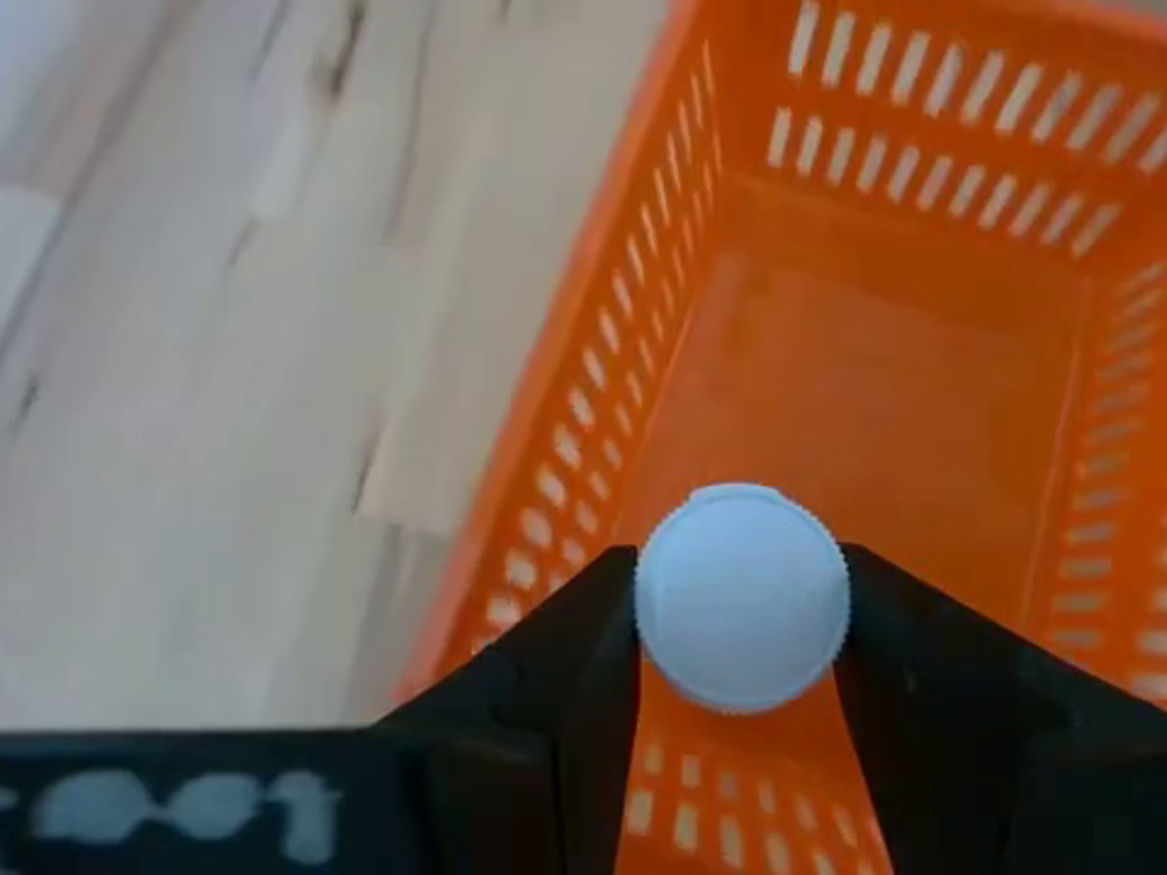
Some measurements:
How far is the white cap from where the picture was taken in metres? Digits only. 0.096
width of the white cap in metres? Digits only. 0.026
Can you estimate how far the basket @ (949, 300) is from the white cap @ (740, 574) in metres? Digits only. 0.110
